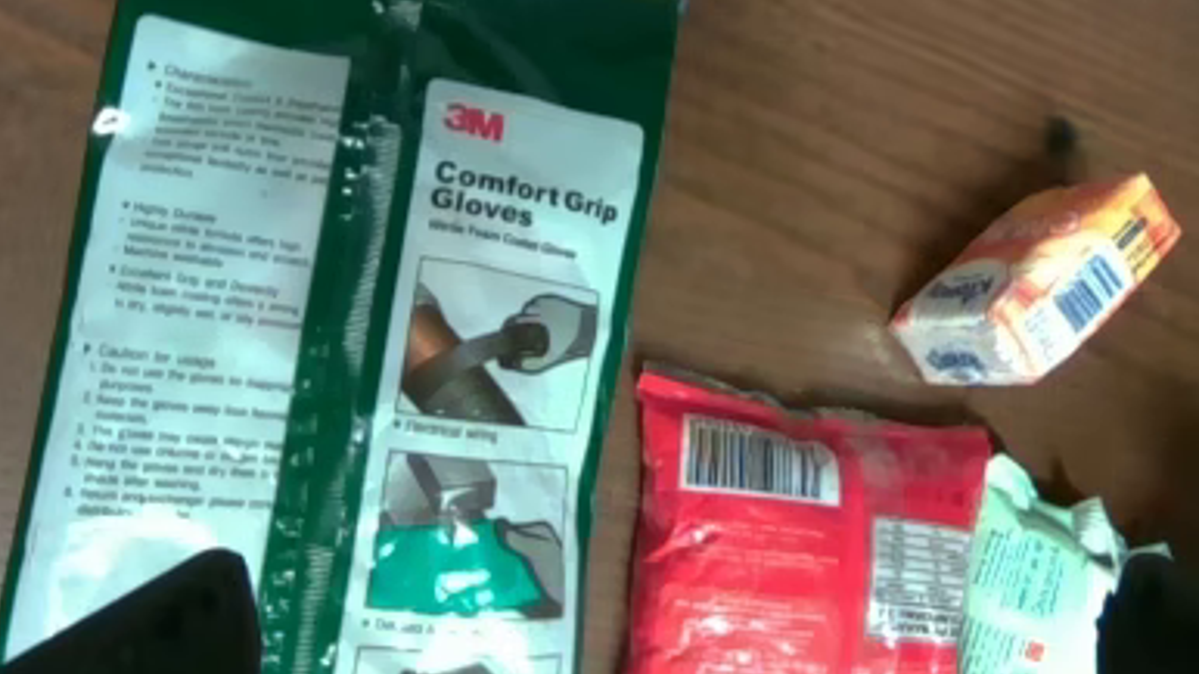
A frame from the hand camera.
* **the small orange packet at (1054, 265) overall length:** 3.4 in
